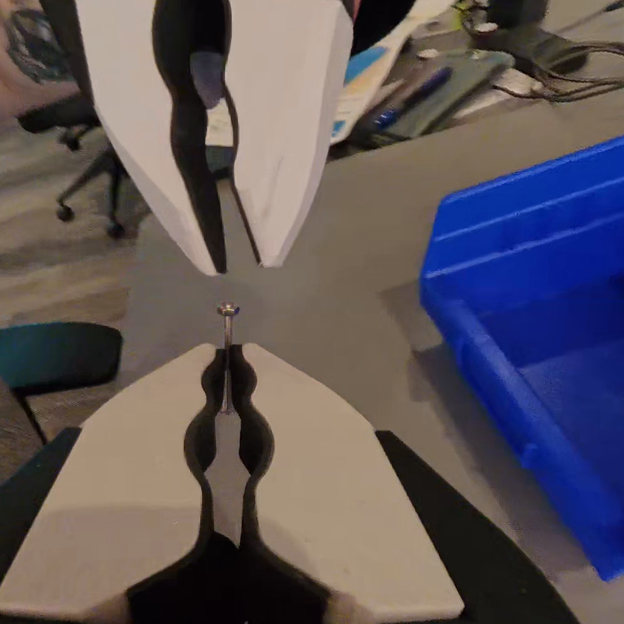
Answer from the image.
What depth does the camera see the surface at (303, 136) at (inches)?

4.6 inches.

I want to know how far the surface at (207, 292) is from the camera. Use inches.

18.1 inches.

Q: distance between the surface at (303, 136) and the surface at (476, 227) (inches)?

9.7 inches.

What depth does the camera see the surface at (247, 241) at (inches)?

20.0 inches.

From this vantage point, how far off is the surface at (476, 227) (inches)?

13.5 inches.

the camera and the surface at (3, 84) less than 30 inches apart?

Yes.

